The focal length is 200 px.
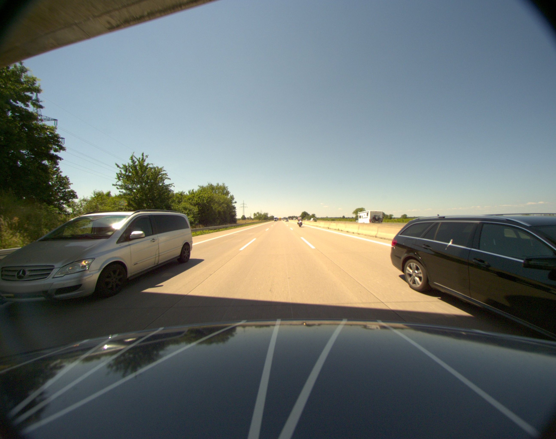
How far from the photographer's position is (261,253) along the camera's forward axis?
939cm

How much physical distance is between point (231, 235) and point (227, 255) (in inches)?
483

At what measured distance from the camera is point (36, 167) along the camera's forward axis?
16.2 meters

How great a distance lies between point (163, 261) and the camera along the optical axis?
5.92 metres

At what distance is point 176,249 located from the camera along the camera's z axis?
264 inches

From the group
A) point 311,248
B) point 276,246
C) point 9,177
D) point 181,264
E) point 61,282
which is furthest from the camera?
point 9,177

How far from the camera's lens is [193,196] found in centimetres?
3474

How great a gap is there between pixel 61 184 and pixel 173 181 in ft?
63.9

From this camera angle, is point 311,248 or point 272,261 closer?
point 272,261

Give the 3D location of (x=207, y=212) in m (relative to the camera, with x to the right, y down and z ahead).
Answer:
(-12.77, -1.65, 34.89)

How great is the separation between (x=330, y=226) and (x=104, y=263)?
26.3 meters

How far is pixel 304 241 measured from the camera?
13467 millimetres

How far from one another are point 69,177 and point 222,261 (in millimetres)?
42259

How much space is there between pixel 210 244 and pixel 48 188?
15722 millimetres

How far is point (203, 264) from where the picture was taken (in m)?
7.59

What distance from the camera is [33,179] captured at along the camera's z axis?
51.2ft

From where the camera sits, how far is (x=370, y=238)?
5.97 m

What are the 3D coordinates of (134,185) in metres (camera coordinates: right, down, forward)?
(-20.24, -5.08, 27.33)

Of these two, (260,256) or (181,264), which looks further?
(260,256)

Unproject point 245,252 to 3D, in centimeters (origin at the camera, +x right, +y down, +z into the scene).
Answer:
(-174, 156, 996)

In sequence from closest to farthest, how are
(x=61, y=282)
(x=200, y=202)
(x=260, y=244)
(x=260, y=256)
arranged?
(x=61, y=282)
(x=260, y=256)
(x=260, y=244)
(x=200, y=202)

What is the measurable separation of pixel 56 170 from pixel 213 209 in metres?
24.9

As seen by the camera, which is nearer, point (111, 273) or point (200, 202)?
point (111, 273)
